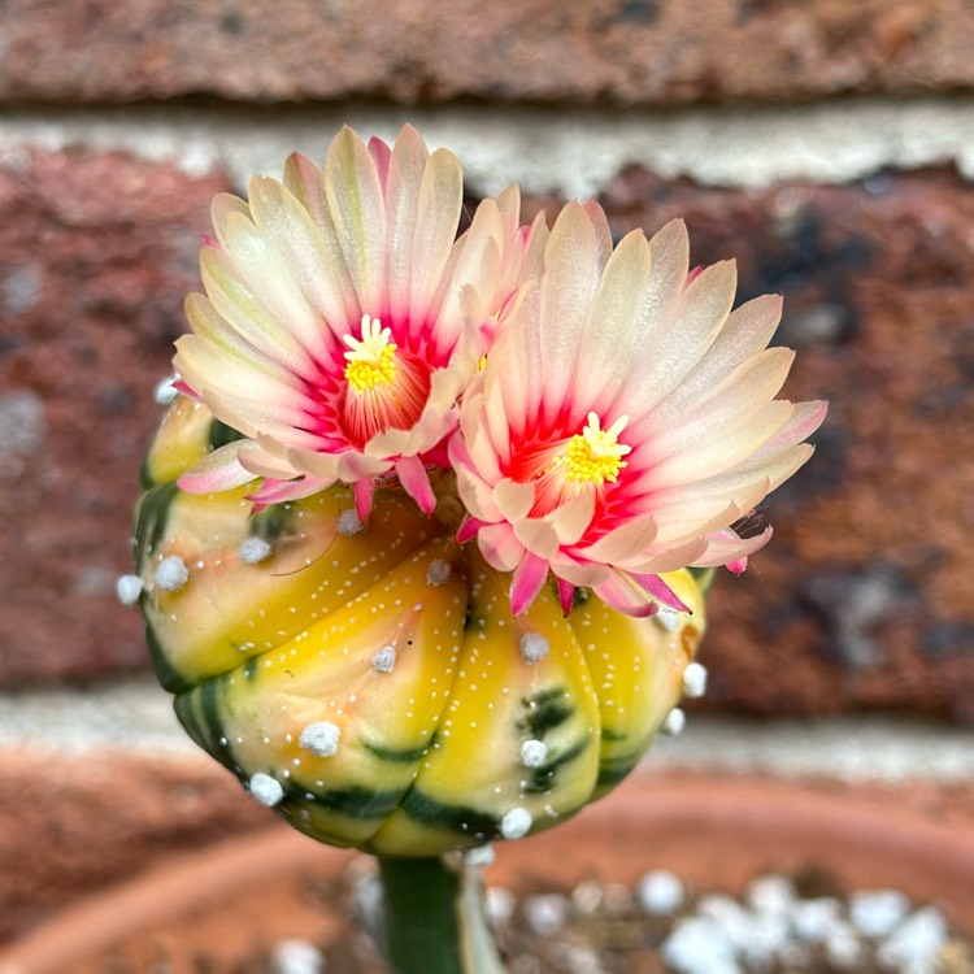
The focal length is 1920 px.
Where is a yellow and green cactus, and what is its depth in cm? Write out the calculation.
Position in the image: (388, 661)
Endpoints: (139, 564), (638, 759)
Size in the image = √((638 - 139)² + (759 - 564)²) = 536 px
Real size ≈ 4.9 cm
Depth = focal length · real size / size in the image = 1920 · 4.9 / 536 = 17.6 cm
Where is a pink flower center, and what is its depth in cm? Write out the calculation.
Position in the image: (381, 385)
Endpoints: (377, 318), (381, 431)
Size in the image = √((381 - 377)² + (431 - 318)²) = 113 px
Real size ≈ 1.0 cm
Depth = focal length · real size / size in the image = 1920 · 1.0 / 113 = 17.0 cm
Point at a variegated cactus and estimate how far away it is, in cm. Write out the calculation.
Position in the image: (448, 496)
Endpoints: (329, 839), (568, 205)
Size in the image = √((568 - 329)² + (839 - 205)²) = 678 px
Real size ≈ 6.1 cm
Depth = focal length · real size / size in the image = 1920 · 6.1 / 678 = 17.3 cm
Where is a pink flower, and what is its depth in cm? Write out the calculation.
Position in the image: (625, 422)
Endpoints: (562, 601), (683, 227)
Size in the image = √((683 - 562)² + (601 - 227)²) = 393 px
Real size ≈ 3.5 cm
Depth = focal length · real size / size in the image = 1920 · 3.5 / 393 = 17.1 cm
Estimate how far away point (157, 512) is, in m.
0.186
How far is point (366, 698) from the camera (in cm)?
17.2
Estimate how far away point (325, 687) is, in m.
0.173
